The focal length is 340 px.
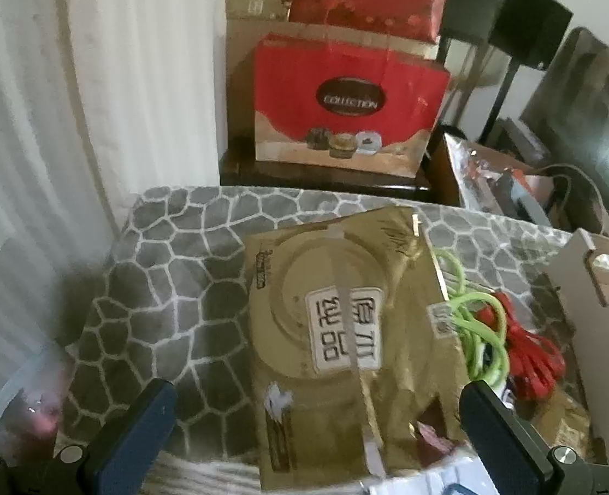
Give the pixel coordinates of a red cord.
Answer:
[537, 365]

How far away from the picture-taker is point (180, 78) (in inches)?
14.03

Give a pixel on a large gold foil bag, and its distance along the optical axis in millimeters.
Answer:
(353,349), 130 millimeters

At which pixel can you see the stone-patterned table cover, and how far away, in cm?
(168, 284), 23.0 cm

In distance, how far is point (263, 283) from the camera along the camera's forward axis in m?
0.16

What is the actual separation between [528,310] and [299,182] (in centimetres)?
46.8

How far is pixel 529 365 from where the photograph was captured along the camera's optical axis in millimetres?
176

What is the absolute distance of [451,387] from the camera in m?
0.13

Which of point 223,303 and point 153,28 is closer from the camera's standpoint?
point 223,303

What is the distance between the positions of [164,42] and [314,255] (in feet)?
1.06

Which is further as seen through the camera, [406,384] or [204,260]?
[204,260]

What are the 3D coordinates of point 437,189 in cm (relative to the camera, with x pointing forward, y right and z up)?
(64.7, 26.8, 12.3)

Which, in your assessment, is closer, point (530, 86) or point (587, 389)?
point (587, 389)

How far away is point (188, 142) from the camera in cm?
42.5

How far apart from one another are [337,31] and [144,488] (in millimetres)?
657

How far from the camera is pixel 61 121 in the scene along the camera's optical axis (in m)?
0.23

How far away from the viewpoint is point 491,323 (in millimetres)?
198

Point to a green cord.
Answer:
[477, 317]

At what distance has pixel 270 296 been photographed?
15.6cm

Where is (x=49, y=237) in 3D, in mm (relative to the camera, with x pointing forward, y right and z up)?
(293, -278, 20)

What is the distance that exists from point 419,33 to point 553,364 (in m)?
0.58
